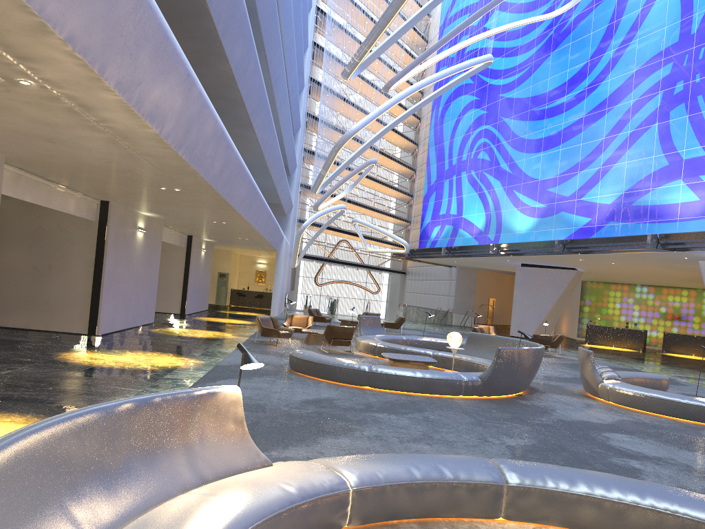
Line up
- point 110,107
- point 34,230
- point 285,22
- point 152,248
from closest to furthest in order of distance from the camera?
point 110,107 → point 34,230 → point 152,248 → point 285,22

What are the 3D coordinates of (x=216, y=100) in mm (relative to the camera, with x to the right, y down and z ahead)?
(-3836, -5220, 17212)

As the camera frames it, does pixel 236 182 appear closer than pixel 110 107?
No

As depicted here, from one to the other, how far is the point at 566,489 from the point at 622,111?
80.5ft

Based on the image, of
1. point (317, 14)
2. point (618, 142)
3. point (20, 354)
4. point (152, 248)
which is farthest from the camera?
point (317, 14)

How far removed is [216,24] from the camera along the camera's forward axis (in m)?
10.3

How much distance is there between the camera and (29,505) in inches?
108

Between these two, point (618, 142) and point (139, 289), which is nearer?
point (139, 289)

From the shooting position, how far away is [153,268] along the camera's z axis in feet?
66.2

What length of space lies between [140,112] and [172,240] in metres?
18.0

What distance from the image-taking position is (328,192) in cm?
3025

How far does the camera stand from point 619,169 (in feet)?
83.6

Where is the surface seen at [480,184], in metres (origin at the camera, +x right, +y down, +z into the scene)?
(7.43, -5.88, 35.48)

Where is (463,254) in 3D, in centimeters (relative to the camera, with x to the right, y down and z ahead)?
(609, -169, 3344)

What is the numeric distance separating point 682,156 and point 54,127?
22.1 metres

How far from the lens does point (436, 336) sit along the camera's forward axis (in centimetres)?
2783

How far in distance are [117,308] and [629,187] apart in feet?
65.9

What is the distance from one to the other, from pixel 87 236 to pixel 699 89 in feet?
70.0

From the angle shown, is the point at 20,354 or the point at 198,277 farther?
the point at 198,277

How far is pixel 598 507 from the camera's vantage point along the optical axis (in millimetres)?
4813

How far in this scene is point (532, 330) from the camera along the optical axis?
33.2m

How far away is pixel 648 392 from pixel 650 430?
183 cm

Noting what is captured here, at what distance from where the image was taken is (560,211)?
2874 centimetres
